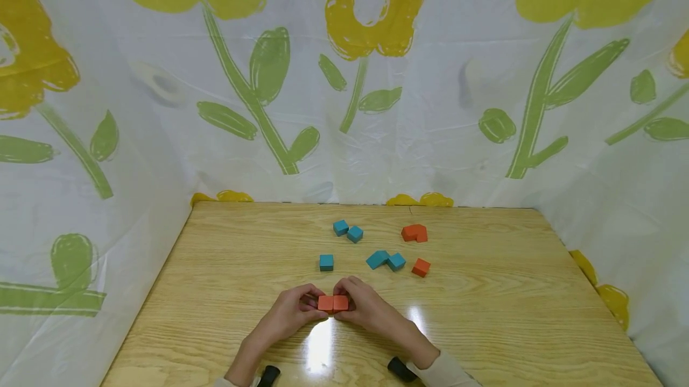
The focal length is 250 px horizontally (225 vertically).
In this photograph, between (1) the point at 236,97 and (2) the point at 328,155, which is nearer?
(1) the point at 236,97

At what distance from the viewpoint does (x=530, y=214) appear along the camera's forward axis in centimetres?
72.9

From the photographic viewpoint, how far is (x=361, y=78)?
452 mm

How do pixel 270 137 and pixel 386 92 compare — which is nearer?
pixel 386 92

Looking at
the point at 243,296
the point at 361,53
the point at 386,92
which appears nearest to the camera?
the point at 361,53

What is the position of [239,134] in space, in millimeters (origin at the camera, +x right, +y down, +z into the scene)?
(-236, -142, 558)

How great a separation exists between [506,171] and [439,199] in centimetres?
18.3

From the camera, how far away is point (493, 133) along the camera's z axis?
1.861 ft

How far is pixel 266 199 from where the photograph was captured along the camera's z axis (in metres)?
0.735

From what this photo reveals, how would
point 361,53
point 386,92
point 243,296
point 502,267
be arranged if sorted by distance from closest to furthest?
point 361,53 → point 386,92 → point 243,296 → point 502,267

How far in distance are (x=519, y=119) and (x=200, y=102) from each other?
664 millimetres

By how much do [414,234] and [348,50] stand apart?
1.530 ft

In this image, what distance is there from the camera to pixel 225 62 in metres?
0.443

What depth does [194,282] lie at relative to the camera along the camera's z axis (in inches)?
21.74

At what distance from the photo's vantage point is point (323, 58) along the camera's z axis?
17.79 inches

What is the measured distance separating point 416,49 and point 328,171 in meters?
0.341

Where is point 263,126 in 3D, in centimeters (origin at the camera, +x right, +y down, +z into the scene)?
(-17.5, -15.7, 53.5)

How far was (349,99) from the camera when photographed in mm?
486

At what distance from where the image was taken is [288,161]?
60.2 cm

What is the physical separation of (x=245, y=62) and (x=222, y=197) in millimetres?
426

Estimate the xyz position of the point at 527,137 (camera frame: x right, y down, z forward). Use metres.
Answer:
(0.407, -0.139, 0.567)

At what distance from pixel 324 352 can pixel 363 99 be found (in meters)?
2.686
